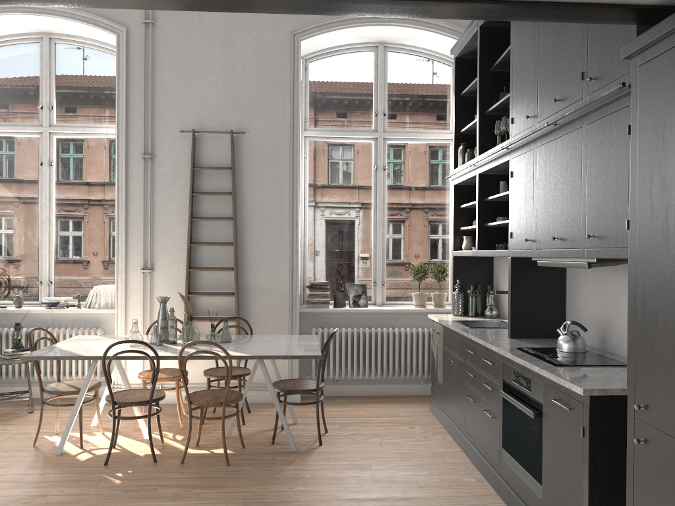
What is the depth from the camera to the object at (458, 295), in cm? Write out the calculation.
Edge pixels: (457, 279), (457, 316)
Physical size parallel to the image plane ~ 36.1 cm
Apparent size = 316 - 279 = 37 px
Focal length ~ 580 px
Distance = focal length * physical size / apparent size = 580 * 36.1 / 37 = 565.9 cm
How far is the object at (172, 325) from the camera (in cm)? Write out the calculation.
Edge pixels: (172, 307), (172, 344)
Physical size parallel to the image plane ~ 31.0 cm
Apparent size = 344 - 307 = 37 px
Distance = focal length * physical size / apparent size = 580 * 31.0 / 37 = 485.9 cm
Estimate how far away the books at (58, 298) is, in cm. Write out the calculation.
Edge pixels: (42, 299), (73, 298)
Physical size parallel to the image plane ~ 33.5 cm
Apparent size = sqrt((73 - 42)**2 + (299 - 298)**2) = 31 px
Distance = focal length * physical size / apparent size = 580 * 33.5 / 31 = 626.8 cm
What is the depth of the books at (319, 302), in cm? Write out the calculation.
Edge pixels: (306, 302), (330, 302)
Physical size parallel to the image plane ~ 26.0 cm
Apparent size = 330 - 306 = 24 px
Distance = focal length * physical size / apparent size = 580 * 26.0 / 24 = 628.3 cm
